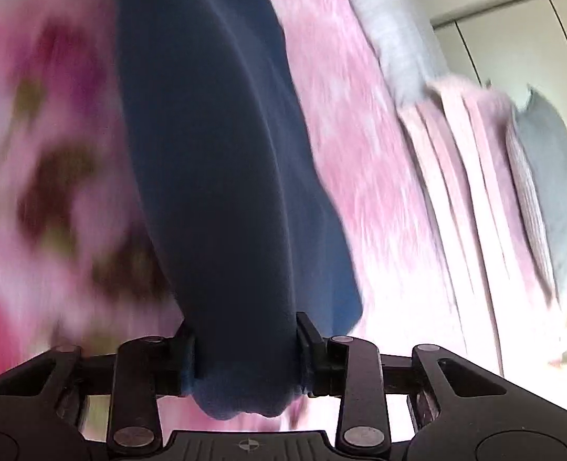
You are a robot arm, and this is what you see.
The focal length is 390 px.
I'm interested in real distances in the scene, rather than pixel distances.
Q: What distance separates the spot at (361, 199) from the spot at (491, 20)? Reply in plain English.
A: My estimate is 196.1 centimetres.
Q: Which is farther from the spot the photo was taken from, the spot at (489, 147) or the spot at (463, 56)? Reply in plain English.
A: The spot at (463, 56) is the farther one.
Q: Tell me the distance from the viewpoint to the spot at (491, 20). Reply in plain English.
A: The camera is 170.1 centimetres from the spot at (491, 20).
